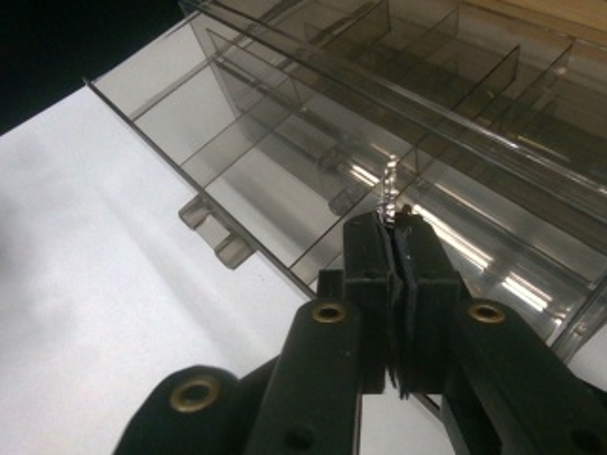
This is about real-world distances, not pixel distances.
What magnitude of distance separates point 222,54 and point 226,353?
0.16 metres

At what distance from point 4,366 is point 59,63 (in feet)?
1.09

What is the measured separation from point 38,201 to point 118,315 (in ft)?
0.44

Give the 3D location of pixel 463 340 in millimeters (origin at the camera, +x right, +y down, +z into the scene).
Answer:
(27, 19, 66)

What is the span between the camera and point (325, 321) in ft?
0.24

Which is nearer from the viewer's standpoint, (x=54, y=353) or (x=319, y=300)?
(x=319, y=300)

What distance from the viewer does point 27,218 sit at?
0.32 metres

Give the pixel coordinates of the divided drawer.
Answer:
(321, 181)

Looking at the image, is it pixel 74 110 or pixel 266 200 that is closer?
pixel 266 200

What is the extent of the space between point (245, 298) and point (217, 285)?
0.82 inches

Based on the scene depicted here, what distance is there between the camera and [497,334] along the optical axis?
64 mm

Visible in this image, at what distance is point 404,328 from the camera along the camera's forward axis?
0.08 meters

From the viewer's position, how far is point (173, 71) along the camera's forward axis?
0.23 meters

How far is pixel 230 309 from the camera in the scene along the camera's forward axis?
23.3cm

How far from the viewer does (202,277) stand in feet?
0.82

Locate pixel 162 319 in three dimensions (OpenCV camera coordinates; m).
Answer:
(-0.079, 0.052, 0.242)

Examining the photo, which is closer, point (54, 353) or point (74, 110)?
point (54, 353)

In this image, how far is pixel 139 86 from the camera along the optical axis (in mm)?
222
